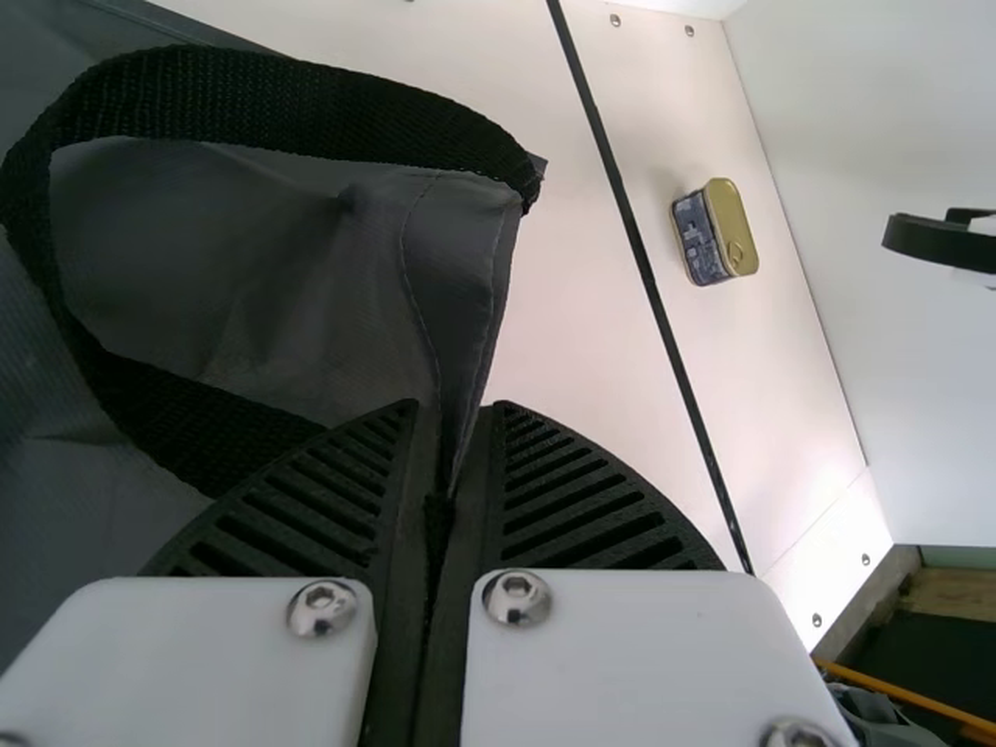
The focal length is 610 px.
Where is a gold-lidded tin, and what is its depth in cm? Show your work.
Location: (710, 224)
Edges: (700, 190), (727, 280)
Size in pixels = sqrt((727 - 700)**2 + (280 - 190)**2) = 94 px
Physical size ~ 9.0 cm
Depth = focal length * physical size / size in pixels = 610 * 9.0 / 94 = 58.4 cm
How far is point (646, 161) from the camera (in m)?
0.61
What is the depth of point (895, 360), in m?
0.72
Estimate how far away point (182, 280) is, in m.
0.27
